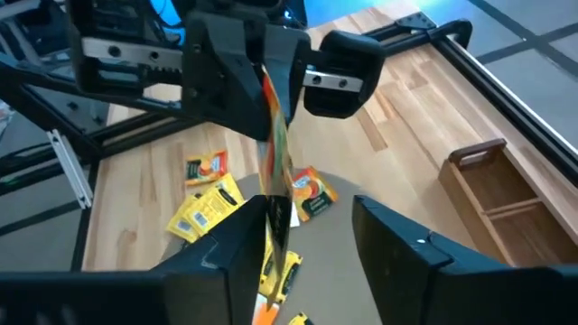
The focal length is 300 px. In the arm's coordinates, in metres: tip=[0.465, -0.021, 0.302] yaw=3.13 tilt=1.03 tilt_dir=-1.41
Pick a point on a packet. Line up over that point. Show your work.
Packet: at (275, 145)
Where the gripper would land: below the image
Error right in the image ~ -0.010 m
Error up in the image ~ 0.020 m
Image right, in the arm's axes = (cos(yaw), sin(yaw)) = (cos(3.13), sin(3.13)) = (-1.000, 0.012)
Image up, in the arm's axes = (-sin(yaw), cos(yaw)) = (-0.012, -1.000)
Move = error right * image right + error up * image up = -0.010 * (-1.000, 0.012) + 0.020 * (-0.012, -1.000) = (0.010, -0.020) m
New position = tip + move = (0.465, -0.021) + (0.010, -0.020) = (0.475, -0.041) m
Length of the move = sqrt(0.010**2 + (-0.020)**2) = 0.022 m
Lined up before the move (within 0.02 m)? 0.022 >= 0.02, so no
